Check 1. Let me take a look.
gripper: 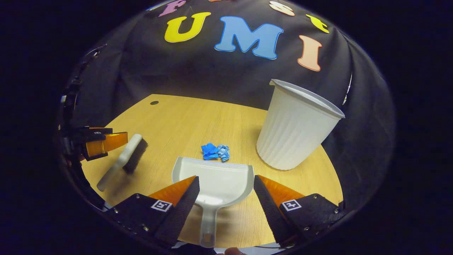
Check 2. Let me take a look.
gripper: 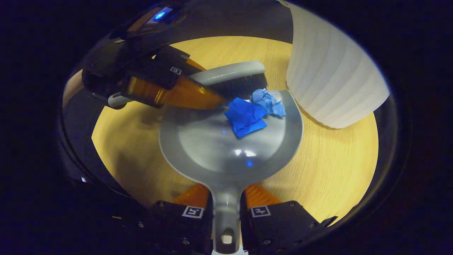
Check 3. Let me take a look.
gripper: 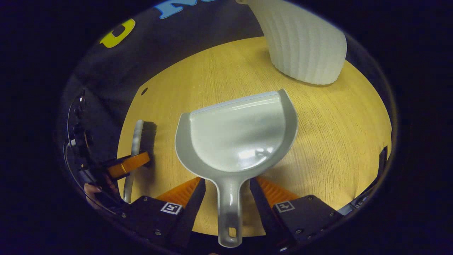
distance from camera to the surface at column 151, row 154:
23.3cm
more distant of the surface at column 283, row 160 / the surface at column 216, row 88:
the surface at column 216, row 88
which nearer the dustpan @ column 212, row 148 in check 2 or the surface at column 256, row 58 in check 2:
the dustpan @ column 212, row 148 in check 2
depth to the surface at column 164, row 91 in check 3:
30.1cm
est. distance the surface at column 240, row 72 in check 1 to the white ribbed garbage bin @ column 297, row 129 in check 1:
42.4cm
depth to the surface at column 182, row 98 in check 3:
25.3cm
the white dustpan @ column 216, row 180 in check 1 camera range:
24.6cm
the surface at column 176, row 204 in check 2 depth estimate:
7.5cm
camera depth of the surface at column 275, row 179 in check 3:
13.2cm
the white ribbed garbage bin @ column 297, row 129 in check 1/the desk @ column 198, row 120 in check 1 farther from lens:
the desk
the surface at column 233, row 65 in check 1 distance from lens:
42.9cm
